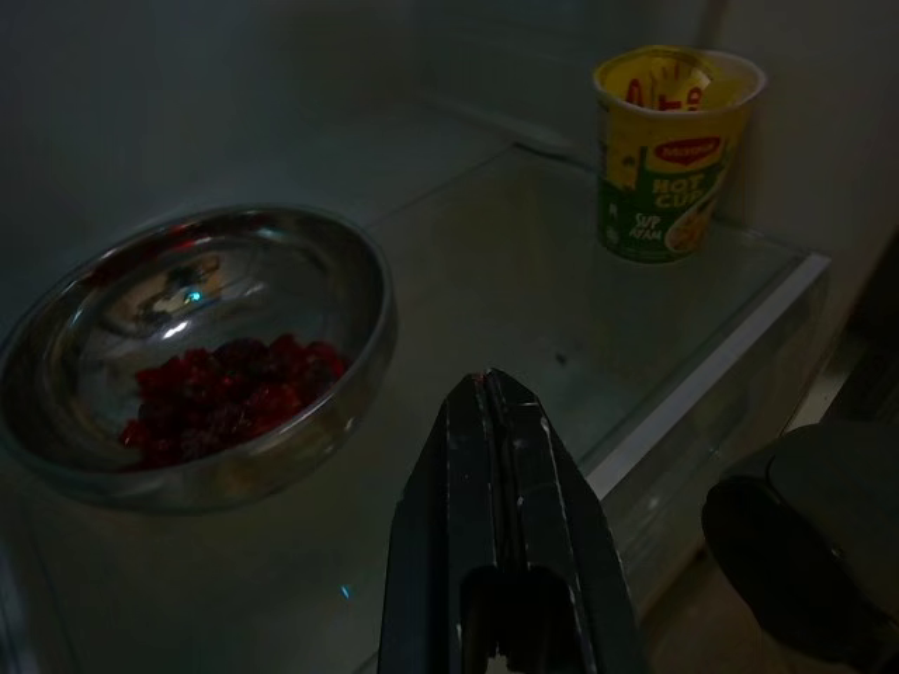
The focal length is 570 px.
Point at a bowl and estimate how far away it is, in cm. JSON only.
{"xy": [211, 280], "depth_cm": 29.8}
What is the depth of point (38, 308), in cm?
25.4
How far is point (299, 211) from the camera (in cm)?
29.3
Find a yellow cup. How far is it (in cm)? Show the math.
Position in the image: (648, 181)
Edge pixels: (680, 48), (680, 257)
Span in pixels = 257 - 48 = 209 px
Actual span ≈ 12.3 cm
Distance from the camera = focal length × actual span / span in pixels = 570 × 12.3 / 209 = 33.5 cm
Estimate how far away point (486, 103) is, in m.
0.490
